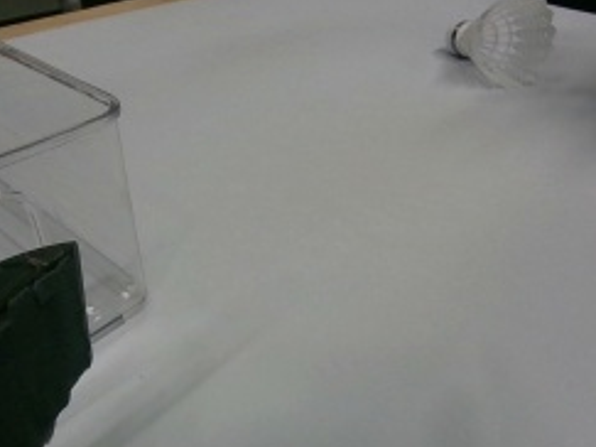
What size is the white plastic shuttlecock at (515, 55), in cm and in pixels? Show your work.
Real size ≈ 6.1 cm
Edges: (489, 9), (530, 81)
Size in pixels = sqrt((530 - 489)^2 + (81 - 9)^2) = 83 px
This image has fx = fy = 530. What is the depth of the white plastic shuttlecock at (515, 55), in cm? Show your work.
Depth = focal length * real size / size in pixels = 530 * 6.1 / 83 = 39.0 cm
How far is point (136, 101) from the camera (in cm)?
33.0
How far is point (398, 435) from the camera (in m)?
0.164
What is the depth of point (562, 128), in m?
0.336
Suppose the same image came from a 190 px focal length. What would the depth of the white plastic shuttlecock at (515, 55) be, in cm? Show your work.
Depth = focal length * real size / size in pixels = 190 * 6.1 / 83 = 14.0 cm
